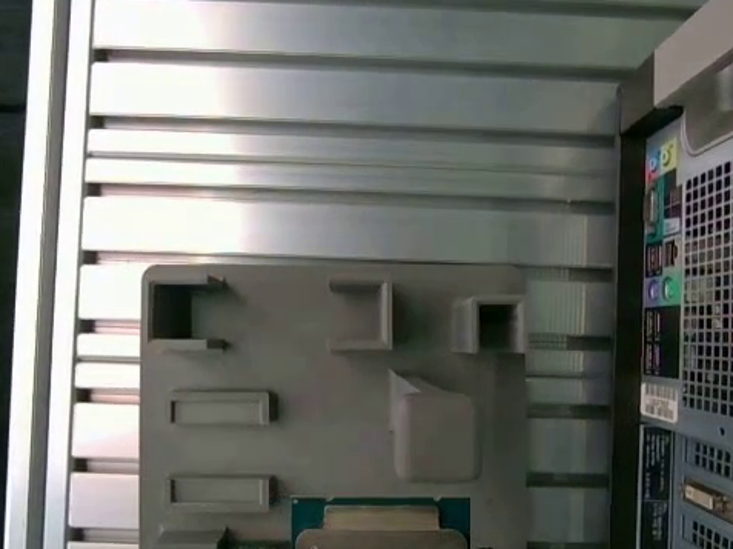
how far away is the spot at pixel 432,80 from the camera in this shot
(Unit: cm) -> about 36.3 cm
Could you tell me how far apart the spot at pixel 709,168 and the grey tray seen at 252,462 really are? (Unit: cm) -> about 27.4 cm
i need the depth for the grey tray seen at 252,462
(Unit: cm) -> about 33.3 cm
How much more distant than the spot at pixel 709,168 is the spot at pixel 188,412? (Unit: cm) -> about 4.5 cm
